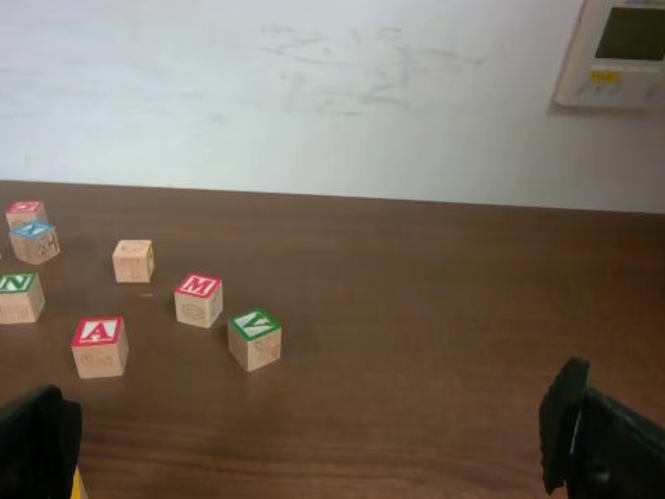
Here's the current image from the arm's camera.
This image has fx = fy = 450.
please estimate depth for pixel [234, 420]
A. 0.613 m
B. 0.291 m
B
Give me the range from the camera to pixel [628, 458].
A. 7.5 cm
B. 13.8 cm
A
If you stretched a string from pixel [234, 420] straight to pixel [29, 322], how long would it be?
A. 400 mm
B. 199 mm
B
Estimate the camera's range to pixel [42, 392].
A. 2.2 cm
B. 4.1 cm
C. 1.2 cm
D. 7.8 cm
D
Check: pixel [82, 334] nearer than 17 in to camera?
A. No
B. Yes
B
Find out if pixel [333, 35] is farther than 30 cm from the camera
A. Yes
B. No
A
